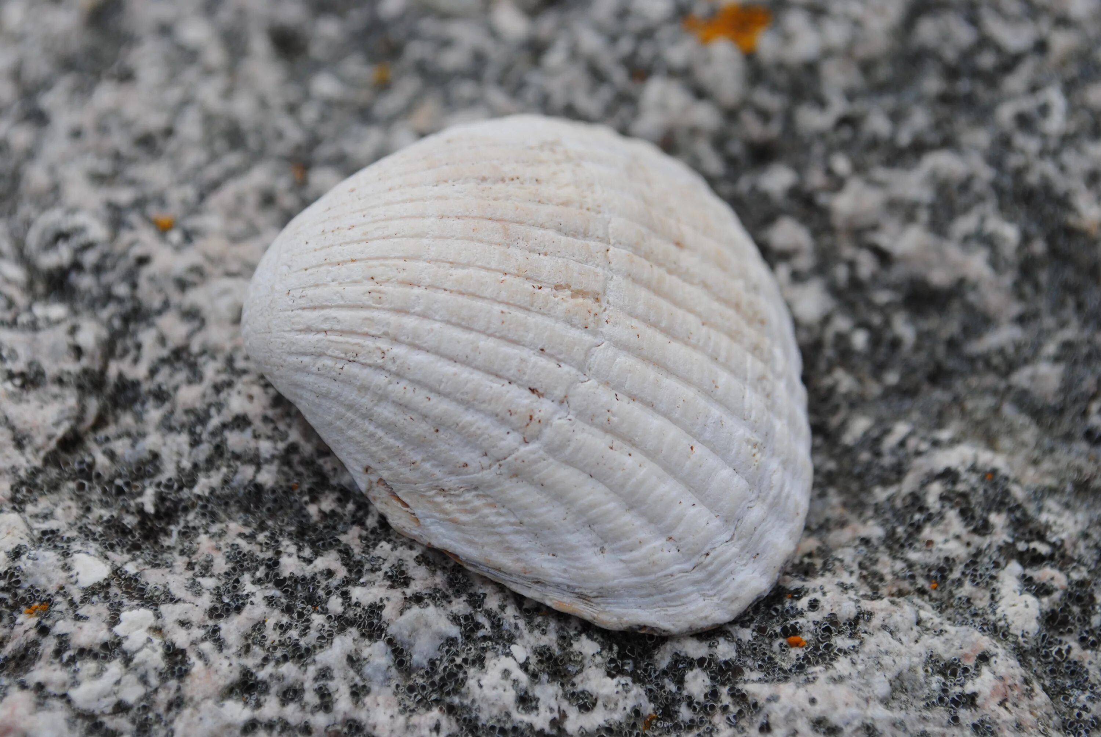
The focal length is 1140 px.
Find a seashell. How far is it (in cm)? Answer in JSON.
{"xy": [551, 367], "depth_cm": 6.4}
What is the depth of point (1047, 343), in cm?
7.8
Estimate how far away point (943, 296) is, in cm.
8.1
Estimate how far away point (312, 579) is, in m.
0.066
